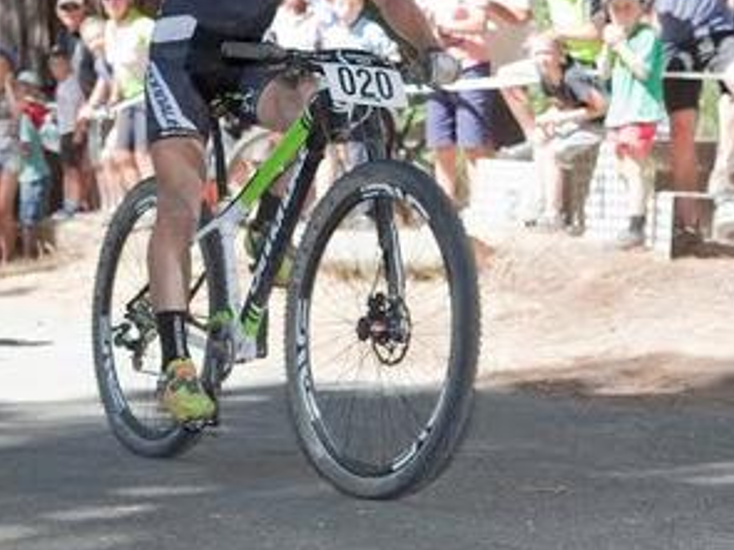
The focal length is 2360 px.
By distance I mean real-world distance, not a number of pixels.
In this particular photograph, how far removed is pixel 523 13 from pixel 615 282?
2.50 metres

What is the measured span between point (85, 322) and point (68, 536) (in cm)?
725

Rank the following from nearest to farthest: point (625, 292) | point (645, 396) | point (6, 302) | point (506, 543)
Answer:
1. point (506, 543)
2. point (645, 396)
3. point (625, 292)
4. point (6, 302)

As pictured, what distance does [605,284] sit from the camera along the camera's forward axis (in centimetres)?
1288

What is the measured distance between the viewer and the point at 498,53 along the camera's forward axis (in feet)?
48.3

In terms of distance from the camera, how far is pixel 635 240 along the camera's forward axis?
13.4 m

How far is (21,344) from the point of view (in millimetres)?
12083

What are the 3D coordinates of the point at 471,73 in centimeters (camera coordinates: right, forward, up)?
(64, 1442, 123)

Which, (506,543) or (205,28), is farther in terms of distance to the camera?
(205,28)

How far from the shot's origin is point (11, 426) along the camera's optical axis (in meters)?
8.76

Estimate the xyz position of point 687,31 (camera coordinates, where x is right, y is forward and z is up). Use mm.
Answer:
(1835, 13527, 1395)

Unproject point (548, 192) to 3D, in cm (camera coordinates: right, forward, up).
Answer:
(108, 1411, 49)

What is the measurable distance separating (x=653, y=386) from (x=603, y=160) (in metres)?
3.87

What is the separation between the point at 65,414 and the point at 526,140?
6238 millimetres

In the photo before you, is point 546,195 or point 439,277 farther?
point 546,195

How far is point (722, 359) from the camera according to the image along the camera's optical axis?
34.3 ft

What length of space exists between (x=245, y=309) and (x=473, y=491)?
0.96 meters

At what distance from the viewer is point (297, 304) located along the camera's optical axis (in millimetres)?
7044

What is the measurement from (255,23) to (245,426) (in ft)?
6.30

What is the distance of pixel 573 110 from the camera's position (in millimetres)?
14078

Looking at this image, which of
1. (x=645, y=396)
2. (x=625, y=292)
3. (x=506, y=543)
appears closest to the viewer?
(x=506, y=543)

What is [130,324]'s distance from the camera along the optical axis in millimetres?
8046

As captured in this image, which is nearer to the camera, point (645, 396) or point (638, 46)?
point (645, 396)
